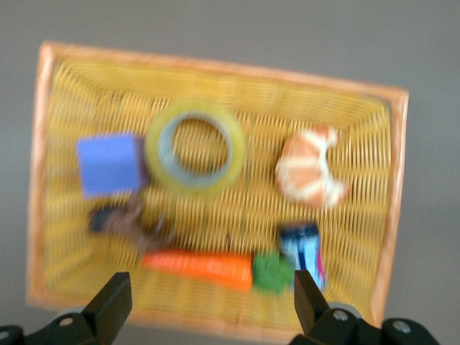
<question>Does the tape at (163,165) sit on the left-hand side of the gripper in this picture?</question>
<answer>Yes</answer>
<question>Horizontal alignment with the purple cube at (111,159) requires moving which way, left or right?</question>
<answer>left</answer>
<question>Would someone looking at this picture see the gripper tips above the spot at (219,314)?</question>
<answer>Yes.</answer>
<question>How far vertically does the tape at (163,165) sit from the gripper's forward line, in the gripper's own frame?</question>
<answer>Moving 0.051 m up aligns it.</answer>
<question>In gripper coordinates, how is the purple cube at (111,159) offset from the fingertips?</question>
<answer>In the tool frame, the offset from the fingertips to the purple cube at (111,159) is 0.116 m to the left, 0.059 m up and 0.138 m forward.</answer>
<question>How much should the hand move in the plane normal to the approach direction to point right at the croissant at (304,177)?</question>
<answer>It needs 0.092 m to the right and 0.038 m up.</answer>
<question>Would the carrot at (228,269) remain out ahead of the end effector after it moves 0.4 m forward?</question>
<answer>No</answer>
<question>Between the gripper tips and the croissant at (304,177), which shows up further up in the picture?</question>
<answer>In the picture, the croissant at (304,177) appears further up.</answer>
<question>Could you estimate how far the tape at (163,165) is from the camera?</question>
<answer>It's about 0.312 m away.</answer>
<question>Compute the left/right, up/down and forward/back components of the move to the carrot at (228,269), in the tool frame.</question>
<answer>Using the gripper's own axes, the move from the fingertips to the carrot at (228,269) is 0.009 m to the right, 0.073 m down and 0.158 m forward.</answer>
